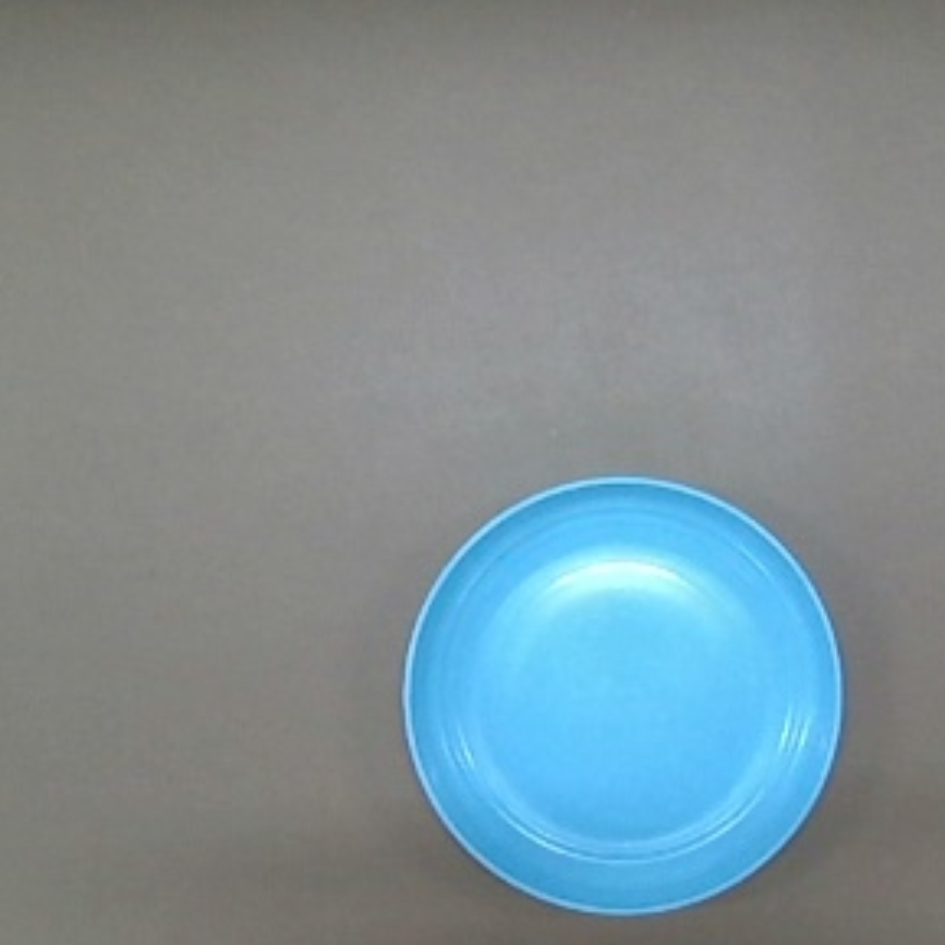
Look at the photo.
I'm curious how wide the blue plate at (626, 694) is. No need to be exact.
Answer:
~20 cm
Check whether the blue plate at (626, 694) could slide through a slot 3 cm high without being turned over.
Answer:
Yes
